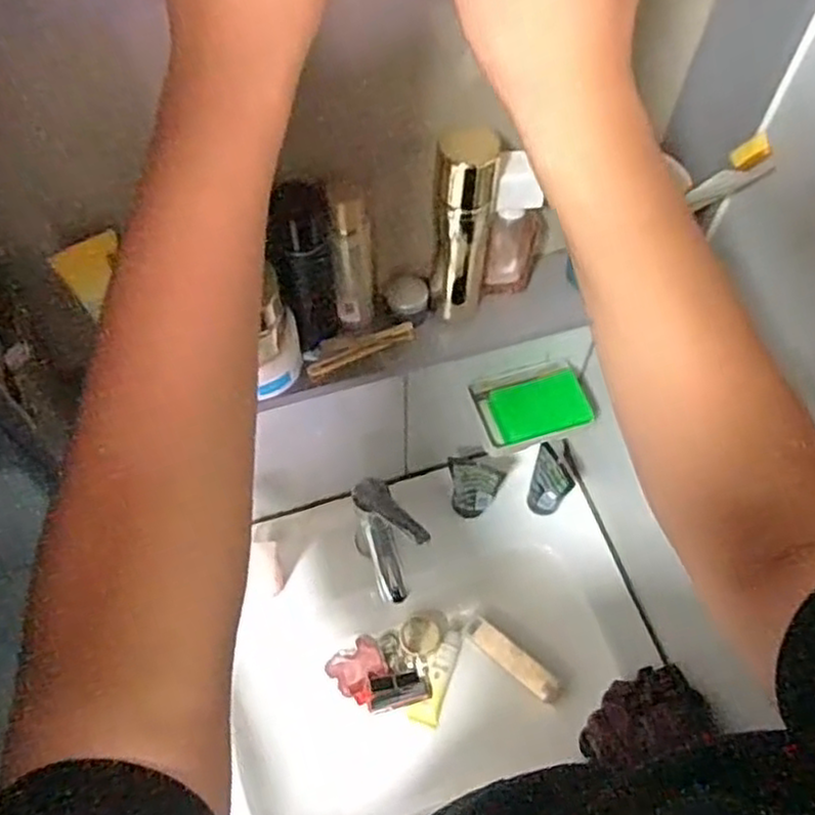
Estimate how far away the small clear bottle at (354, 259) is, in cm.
57.1
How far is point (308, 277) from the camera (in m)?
0.539
